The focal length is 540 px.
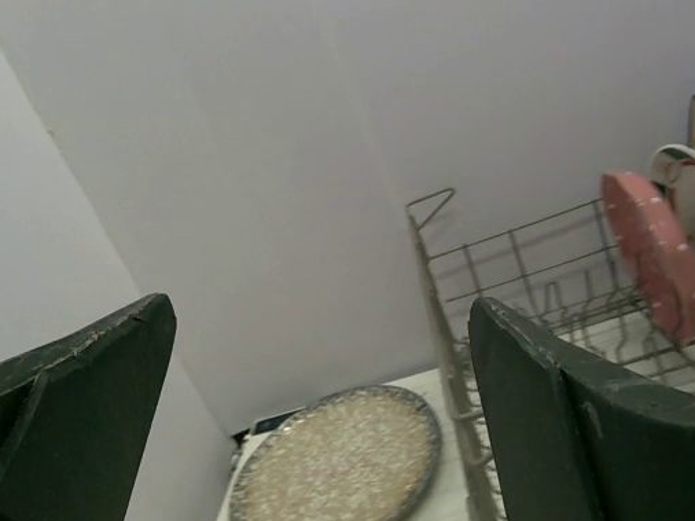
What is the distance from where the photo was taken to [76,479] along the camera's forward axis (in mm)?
97

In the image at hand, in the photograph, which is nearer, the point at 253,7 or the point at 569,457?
the point at 569,457

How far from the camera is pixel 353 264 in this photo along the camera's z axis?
73.7cm

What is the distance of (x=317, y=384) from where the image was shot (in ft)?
2.679

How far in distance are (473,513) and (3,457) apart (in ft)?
1.065

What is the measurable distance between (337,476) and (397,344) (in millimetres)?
209

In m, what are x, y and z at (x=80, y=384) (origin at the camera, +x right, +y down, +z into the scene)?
(-0.049, 0.023, 0.098)

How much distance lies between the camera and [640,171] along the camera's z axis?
66.0 centimetres

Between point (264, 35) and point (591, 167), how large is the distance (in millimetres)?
430

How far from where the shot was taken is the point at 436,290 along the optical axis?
2.391ft

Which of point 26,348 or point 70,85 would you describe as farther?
point 70,85

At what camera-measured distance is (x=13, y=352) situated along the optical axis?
525mm

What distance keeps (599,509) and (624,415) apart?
1.7cm

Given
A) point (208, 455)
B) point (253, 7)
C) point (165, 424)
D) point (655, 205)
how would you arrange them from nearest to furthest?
point (655, 205), point (253, 7), point (165, 424), point (208, 455)

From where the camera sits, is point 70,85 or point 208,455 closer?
point 70,85

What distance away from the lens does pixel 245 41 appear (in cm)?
64.0

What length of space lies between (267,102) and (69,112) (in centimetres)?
26.0

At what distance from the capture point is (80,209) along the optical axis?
27.53 inches

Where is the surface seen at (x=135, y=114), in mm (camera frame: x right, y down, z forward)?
(-272, -187, 680)

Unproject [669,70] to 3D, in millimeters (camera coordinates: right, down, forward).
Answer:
(371, -218, 615)

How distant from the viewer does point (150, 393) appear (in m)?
0.133

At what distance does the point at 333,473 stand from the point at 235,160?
410 millimetres

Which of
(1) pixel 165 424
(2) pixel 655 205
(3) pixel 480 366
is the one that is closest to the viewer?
(3) pixel 480 366
